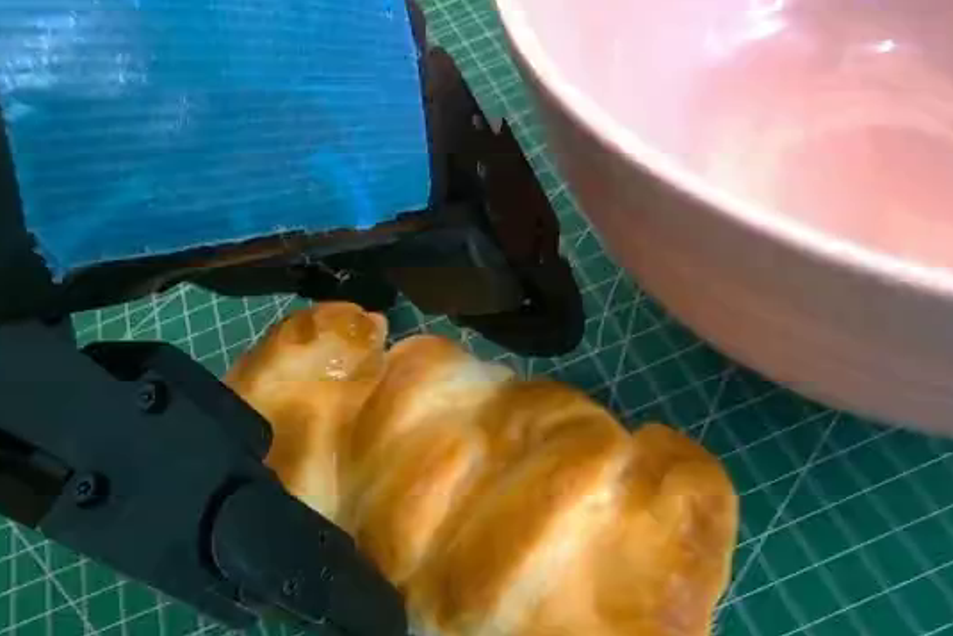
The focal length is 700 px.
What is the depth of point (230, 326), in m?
0.216
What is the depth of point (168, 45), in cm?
6.1
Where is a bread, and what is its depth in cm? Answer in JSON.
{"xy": [505, 521], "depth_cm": 12.6}
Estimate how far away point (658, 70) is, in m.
0.196
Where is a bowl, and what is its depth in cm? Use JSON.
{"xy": [754, 164], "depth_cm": 19.9}
